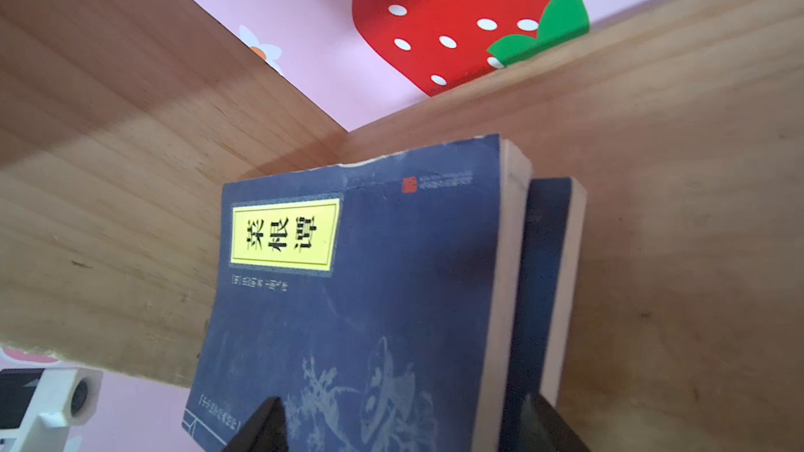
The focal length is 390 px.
Question: To set a block down between the yellow label at (285,235) and the navy book at (553,216) in the image, which side of the yellow label at (285,235) should it go on, left or right?
A: left
B: right
Answer: B

Question: If a tool sits on the left side of the yellow label at (285,235) in the camera's view and pushes it sideways, will the yellow label at (285,235) move away from the gripper?
A: yes
B: no
Answer: B

